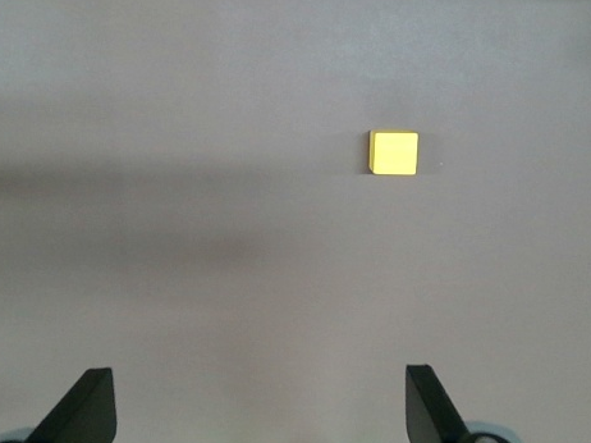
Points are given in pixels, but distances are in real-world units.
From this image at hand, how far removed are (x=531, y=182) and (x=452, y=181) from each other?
0.329 ft

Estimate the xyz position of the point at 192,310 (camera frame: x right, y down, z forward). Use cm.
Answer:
(-14.0, 12.1, 68.2)

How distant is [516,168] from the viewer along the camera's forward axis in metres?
0.62

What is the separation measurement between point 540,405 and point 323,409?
0.994 ft

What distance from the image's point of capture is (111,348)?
2.296 feet

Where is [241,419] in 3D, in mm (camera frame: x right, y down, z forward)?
(-78, 282, 721)

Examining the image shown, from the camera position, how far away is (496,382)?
2.275ft

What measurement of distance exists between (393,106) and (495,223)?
0.20 m

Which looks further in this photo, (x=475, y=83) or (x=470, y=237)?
(x=470, y=237)

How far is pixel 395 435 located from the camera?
0.72 m

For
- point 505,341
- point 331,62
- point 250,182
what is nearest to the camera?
point 331,62

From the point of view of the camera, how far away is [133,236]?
659 millimetres

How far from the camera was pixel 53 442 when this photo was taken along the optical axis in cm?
11.6

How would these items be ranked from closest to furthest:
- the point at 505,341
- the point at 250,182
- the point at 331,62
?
the point at 331,62, the point at 250,182, the point at 505,341

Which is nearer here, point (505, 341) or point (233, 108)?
point (233, 108)

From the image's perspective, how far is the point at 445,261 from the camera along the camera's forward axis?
0.65m

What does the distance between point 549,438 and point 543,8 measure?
580 millimetres

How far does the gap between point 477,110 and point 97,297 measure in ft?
1.83

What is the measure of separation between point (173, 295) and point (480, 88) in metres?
0.48

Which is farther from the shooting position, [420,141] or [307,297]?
[307,297]

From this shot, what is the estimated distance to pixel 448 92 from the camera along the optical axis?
601 millimetres

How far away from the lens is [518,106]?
1.975 feet

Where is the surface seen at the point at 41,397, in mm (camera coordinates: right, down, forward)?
(-367, 254, 723)
